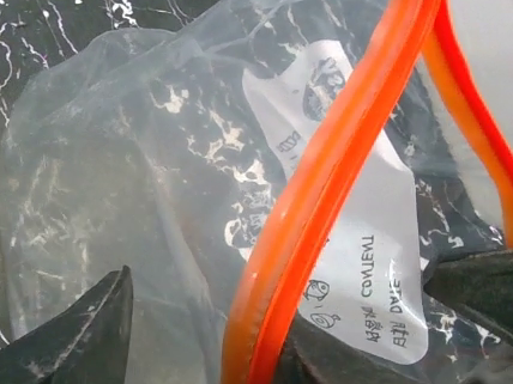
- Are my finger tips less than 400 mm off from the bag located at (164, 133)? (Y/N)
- Y
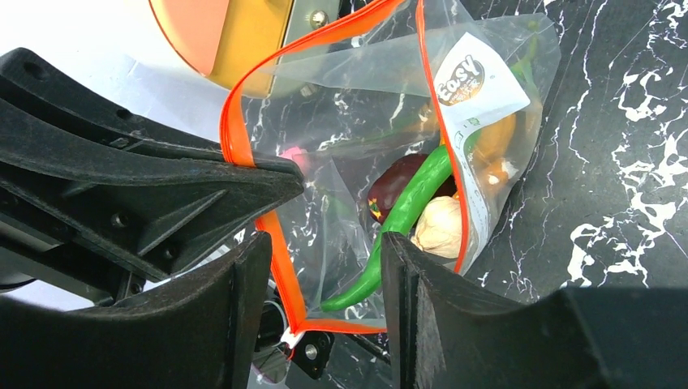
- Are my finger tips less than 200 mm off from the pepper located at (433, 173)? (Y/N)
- Y
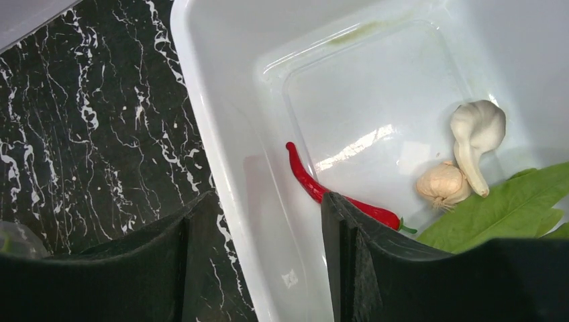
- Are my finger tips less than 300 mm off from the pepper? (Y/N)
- Y
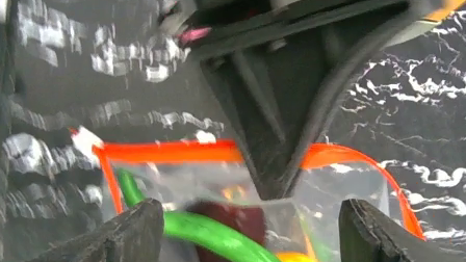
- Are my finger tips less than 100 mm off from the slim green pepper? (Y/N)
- N
